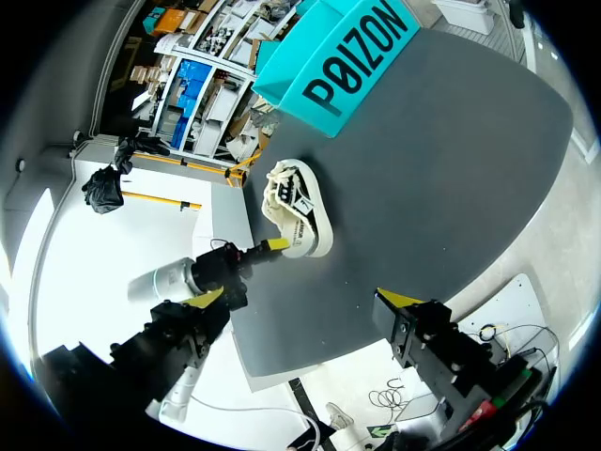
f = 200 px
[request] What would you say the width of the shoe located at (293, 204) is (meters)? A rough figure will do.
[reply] My estimate is 0.11 m.
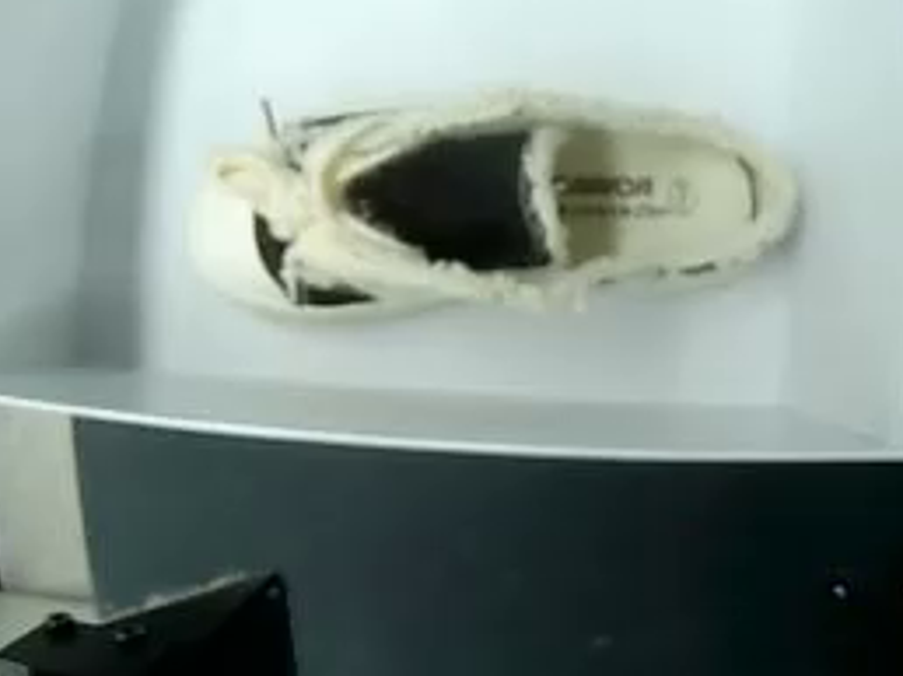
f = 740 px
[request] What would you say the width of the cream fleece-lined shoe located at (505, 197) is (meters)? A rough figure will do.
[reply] My estimate is 0.07 m.
